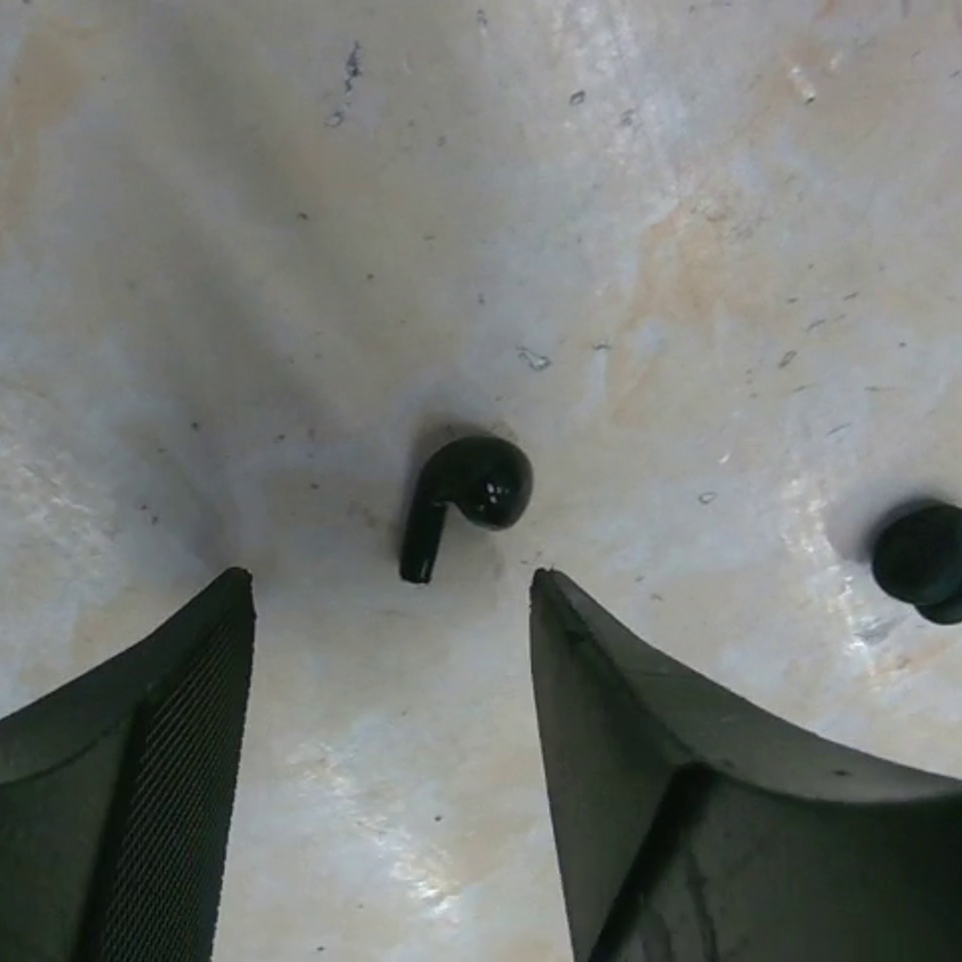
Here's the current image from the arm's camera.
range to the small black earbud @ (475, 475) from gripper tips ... 25 millimetres
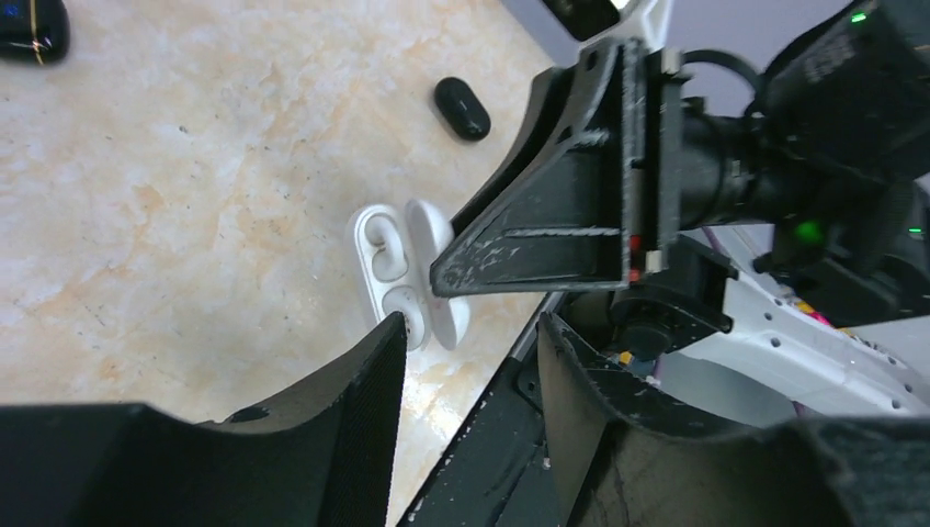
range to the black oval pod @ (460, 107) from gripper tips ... 338 millimetres
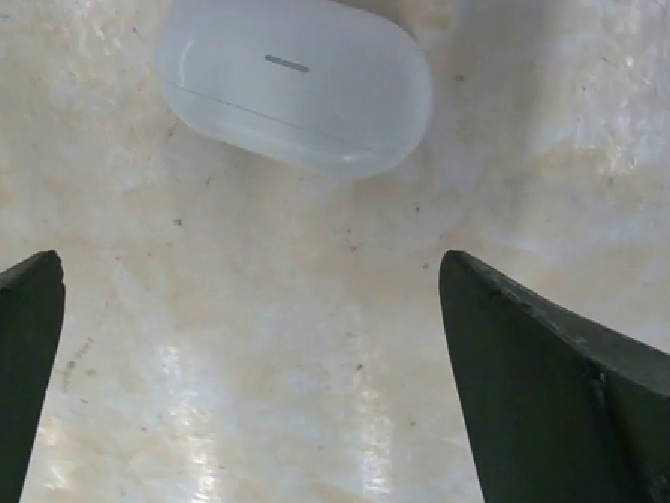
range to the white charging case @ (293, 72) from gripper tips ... 45 millimetres
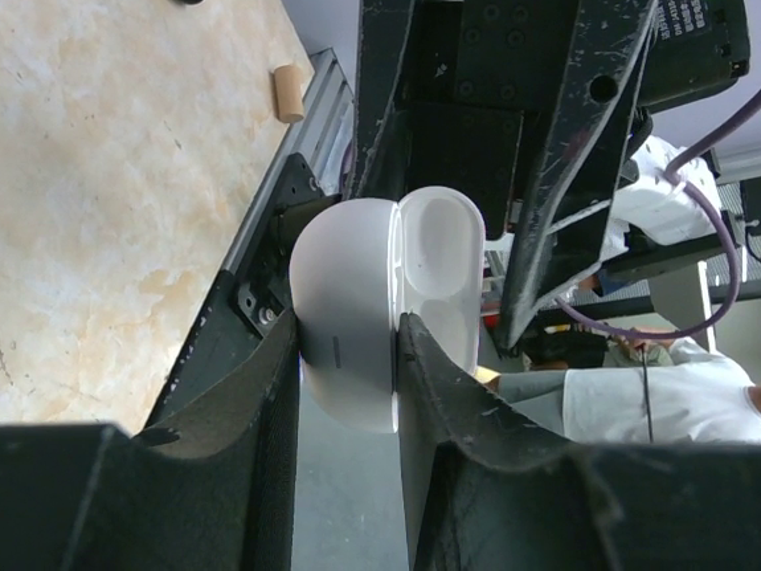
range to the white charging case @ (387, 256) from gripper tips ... 32 millimetres
